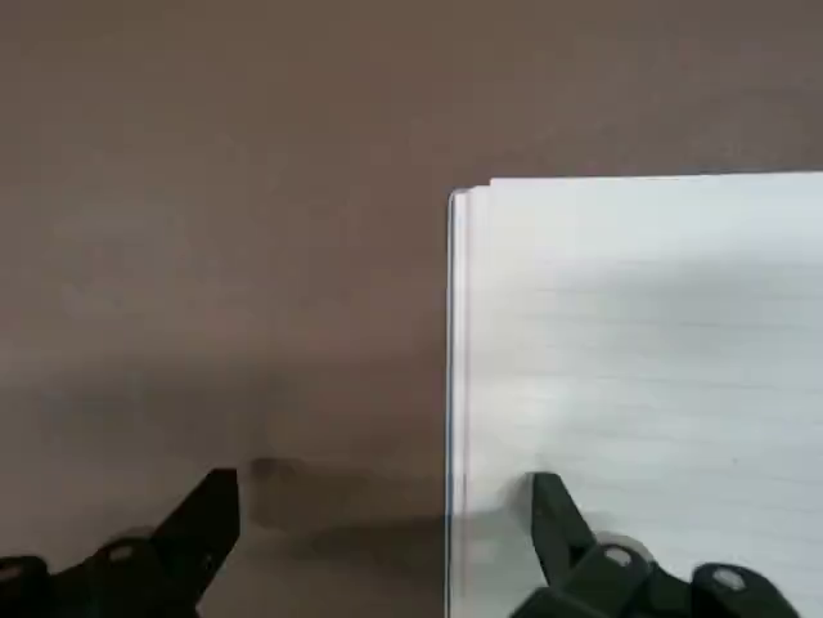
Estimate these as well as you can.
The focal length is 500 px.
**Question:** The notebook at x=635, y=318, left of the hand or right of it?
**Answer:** right

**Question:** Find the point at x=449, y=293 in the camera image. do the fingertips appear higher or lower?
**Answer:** lower

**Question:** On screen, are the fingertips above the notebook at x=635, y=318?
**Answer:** no

